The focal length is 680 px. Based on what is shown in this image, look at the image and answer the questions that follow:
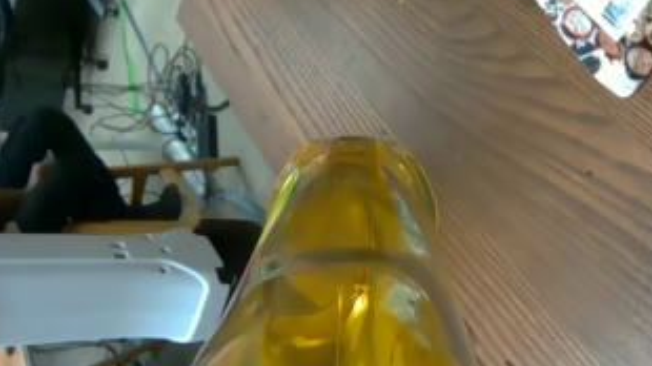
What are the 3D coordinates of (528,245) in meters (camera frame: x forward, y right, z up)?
(0.451, 0.136, -0.041)

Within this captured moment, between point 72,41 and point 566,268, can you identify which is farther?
point 72,41

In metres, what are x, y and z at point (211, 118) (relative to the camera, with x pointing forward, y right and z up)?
(2.725, -0.449, 0.255)

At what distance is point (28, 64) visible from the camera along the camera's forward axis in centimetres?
381.8

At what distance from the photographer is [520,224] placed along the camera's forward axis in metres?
0.457

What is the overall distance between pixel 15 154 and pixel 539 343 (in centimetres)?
190.3

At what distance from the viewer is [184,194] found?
8.280 ft

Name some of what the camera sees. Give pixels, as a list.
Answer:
- bottle (345, 346)

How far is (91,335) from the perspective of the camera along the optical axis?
42.4cm

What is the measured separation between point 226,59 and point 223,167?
182.3cm

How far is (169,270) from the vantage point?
0.437 metres

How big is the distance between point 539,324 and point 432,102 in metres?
0.189

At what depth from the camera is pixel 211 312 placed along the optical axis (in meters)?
0.456

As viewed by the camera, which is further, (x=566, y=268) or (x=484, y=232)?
(x=484, y=232)

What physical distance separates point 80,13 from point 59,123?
2.138m

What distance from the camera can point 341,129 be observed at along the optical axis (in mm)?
628

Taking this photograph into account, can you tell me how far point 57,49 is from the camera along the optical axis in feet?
12.871

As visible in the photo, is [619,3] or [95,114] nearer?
[619,3]
